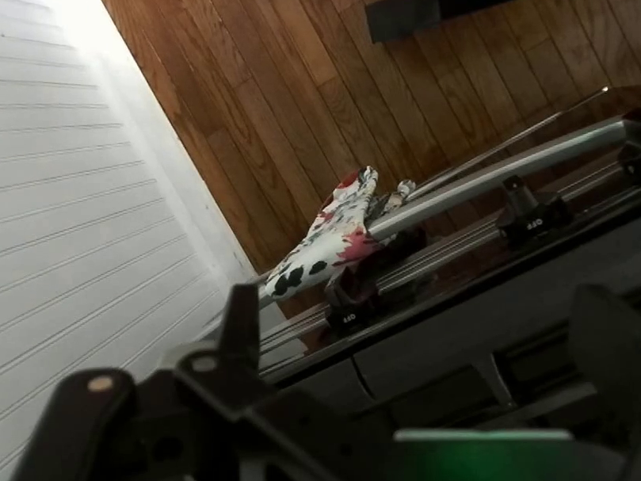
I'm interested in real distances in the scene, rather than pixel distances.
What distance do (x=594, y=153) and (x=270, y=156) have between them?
960 mm

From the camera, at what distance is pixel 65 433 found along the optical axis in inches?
3.68

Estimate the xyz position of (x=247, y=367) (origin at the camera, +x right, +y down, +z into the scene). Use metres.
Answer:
(-0.015, 0.027, 0.123)

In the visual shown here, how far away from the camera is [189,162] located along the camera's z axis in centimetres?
140.9

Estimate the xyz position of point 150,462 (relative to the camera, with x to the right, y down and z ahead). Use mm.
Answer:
(-33, 43, 113)

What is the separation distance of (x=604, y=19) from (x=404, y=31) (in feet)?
1.293

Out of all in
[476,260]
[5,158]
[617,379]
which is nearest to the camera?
[617,379]

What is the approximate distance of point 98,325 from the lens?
0.863 meters

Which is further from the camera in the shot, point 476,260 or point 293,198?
point 293,198

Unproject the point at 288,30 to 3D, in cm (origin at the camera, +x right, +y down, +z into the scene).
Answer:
(-7.4, -47.4, 130.5)

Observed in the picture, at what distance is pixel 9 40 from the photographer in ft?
3.305

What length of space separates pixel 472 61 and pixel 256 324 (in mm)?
1223

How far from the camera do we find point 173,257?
114.1 centimetres

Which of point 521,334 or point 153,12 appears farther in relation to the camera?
point 153,12

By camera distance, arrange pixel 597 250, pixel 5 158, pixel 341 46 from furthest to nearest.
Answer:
pixel 341 46
pixel 5 158
pixel 597 250

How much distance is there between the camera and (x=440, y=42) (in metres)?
1.246

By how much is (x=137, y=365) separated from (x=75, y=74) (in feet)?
2.033

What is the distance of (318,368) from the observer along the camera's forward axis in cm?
40.1

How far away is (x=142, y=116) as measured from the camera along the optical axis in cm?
130.6

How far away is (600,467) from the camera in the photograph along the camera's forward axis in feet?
0.296

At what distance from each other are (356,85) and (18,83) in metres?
0.682

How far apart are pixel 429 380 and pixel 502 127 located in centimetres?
99.2

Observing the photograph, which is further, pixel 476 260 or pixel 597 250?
pixel 476 260
